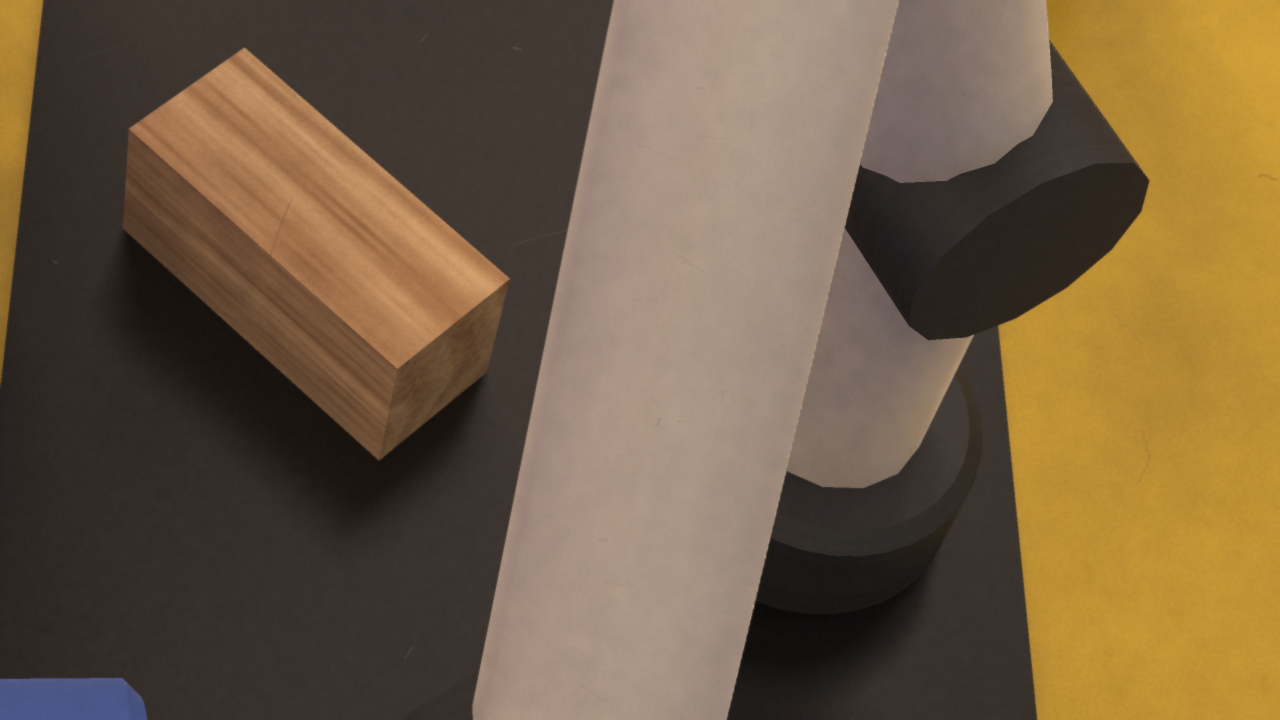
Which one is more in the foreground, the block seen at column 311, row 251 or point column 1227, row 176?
the block seen at column 311, row 251

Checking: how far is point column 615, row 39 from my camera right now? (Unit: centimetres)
44.2 centimetres

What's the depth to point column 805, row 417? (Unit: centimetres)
64.5 centimetres

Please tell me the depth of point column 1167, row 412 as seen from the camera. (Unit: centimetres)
73.5 centimetres

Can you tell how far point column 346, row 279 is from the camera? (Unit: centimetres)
66.5 centimetres

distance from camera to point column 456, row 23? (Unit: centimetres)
75.9 centimetres

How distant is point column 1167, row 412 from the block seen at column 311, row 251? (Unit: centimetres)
21.4 centimetres

